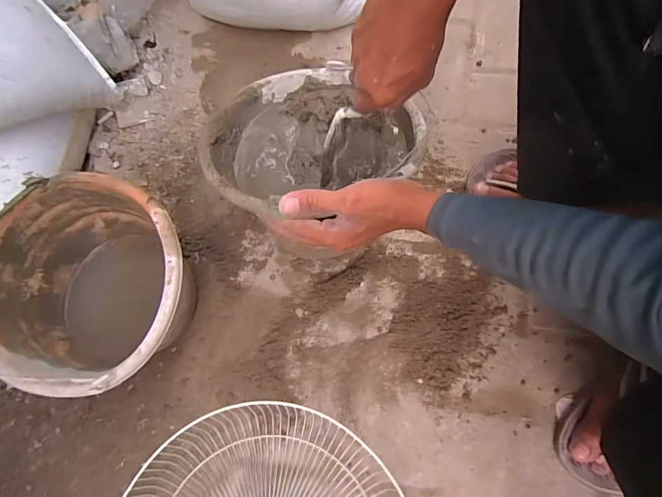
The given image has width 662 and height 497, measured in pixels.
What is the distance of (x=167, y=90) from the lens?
2.342 feet

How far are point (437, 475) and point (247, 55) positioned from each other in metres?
0.720

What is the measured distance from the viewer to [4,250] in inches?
19.44

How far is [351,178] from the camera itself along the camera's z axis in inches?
19.18

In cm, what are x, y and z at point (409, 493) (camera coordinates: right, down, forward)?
(9.6, 29.5, 49.4)

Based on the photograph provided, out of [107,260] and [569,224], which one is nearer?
[569,224]

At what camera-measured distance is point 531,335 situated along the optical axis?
0.538 meters

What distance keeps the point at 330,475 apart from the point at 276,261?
0.291 metres

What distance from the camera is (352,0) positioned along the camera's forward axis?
680 mm

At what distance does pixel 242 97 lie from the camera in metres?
0.530

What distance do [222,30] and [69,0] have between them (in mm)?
246

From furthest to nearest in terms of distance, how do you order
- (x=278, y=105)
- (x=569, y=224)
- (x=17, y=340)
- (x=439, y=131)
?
(x=439, y=131), (x=278, y=105), (x=17, y=340), (x=569, y=224)

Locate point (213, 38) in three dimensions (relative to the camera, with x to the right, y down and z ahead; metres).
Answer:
(-0.209, -0.375, 0.746)

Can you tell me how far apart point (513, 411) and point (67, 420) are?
57.8cm

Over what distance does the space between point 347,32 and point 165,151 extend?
375 millimetres

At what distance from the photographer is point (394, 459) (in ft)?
1.657

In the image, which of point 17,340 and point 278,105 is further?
point 278,105

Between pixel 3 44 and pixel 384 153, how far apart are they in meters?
0.468

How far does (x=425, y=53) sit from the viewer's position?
359 millimetres

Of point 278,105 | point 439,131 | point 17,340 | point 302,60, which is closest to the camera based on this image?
point 17,340

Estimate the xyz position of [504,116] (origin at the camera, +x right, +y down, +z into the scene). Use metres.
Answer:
(0.275, -0.208, 0.639)

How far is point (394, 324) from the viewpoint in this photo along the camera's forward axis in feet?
1.839

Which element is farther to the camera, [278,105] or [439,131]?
[439,131]
